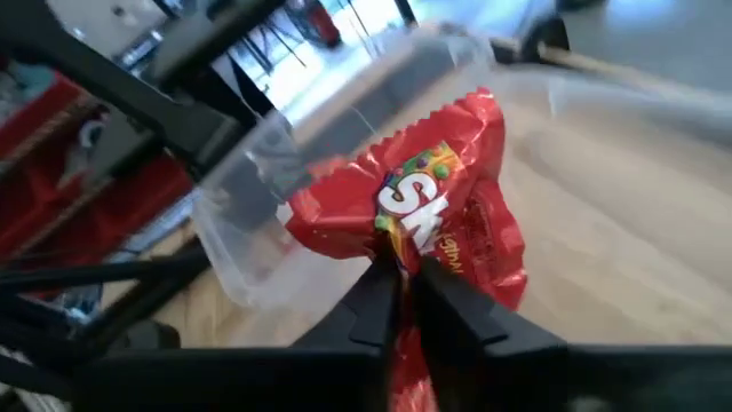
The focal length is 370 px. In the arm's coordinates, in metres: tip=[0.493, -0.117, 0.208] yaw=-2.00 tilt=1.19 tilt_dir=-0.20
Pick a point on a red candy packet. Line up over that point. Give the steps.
Red candy packet: pixel (426, 212)
Where the gripper would land: (409, 270)
Offset right in the image ≈ 0.011 m
Offset up in the image ≈ 0.006 m
Image right, in the arm's axes = (cos(yaw), sin(yaw)) = (cos(-2.00), sin(-2.00)) = (-0.416, -0.909)
Image up, in the arm's axes = (-sin(yaw), cos(yaw)) = (0.909, -0.416)
Move = offset right · image right + offset up · image up = 0.011 · (-0.416, -0.909) + 0.006 · (0.909, -0.416) = (0.001, -0.012) m
Target = tip + move = (0.493, -0.117) + (0.001, -0.012) = (0.494, -0.129) m
Distance to move = √(0.001² + (-0.012)²) = 0.012 m
Already lined up (within 0.02 m)? 0.012 < 0.02, so yes
